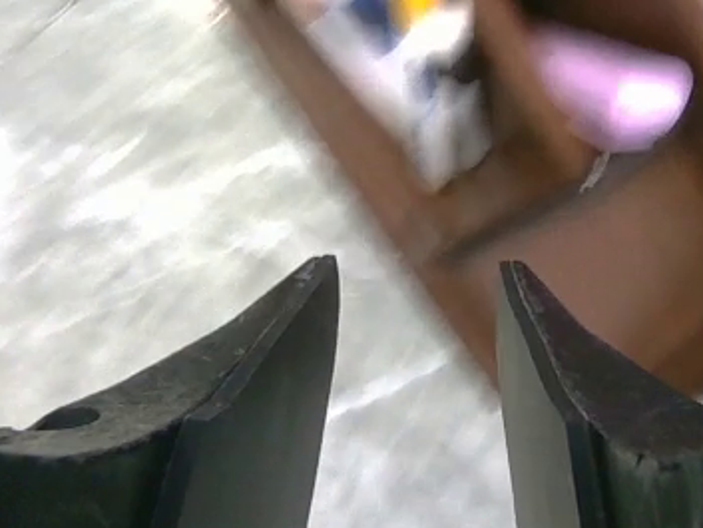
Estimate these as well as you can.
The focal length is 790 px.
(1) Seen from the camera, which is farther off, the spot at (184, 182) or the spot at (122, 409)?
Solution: the spot at (184, 182)
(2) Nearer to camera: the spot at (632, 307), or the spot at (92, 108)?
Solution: the spot at (632, 307)
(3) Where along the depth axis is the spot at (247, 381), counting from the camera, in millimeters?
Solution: 91 mm
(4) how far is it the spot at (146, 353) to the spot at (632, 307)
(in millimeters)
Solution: 186 mm
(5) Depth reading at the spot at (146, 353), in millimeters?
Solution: 322 mm
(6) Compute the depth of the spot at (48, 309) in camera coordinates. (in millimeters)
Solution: 314 mm
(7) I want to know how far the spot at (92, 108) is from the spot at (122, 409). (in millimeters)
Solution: 243 mm
